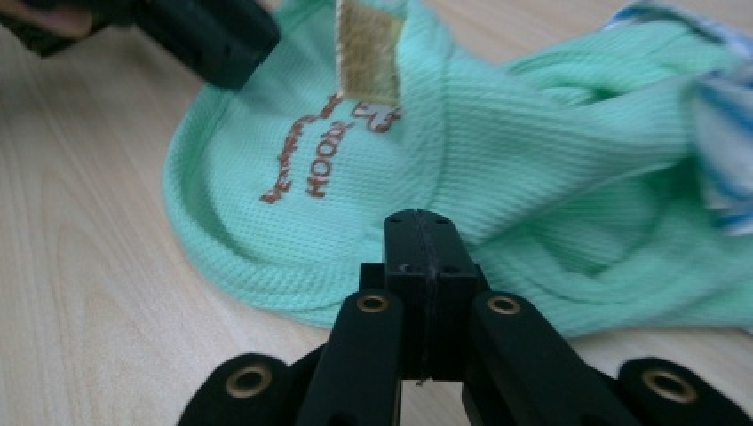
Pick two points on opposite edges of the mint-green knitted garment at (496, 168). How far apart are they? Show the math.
Real span ≈ 19.9 cm
Edges: (169, 156), (695, 176)
Span in pixels = √((695 − 169)² + (176 − 156)²) = 526 px
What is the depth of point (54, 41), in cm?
24.6
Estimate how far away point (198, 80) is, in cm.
21.4
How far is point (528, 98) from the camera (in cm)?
9.0
